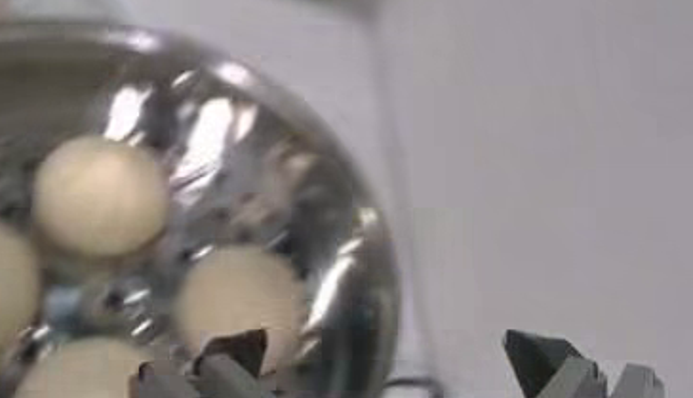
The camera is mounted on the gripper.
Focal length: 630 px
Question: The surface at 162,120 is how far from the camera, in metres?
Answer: 0.41 m

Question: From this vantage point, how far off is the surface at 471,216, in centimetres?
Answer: 59 cm

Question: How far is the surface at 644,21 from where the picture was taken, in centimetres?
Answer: 43 cm

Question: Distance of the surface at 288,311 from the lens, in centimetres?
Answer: 35 cm

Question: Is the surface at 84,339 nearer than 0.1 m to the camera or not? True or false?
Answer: False

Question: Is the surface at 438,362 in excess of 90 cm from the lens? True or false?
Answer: False

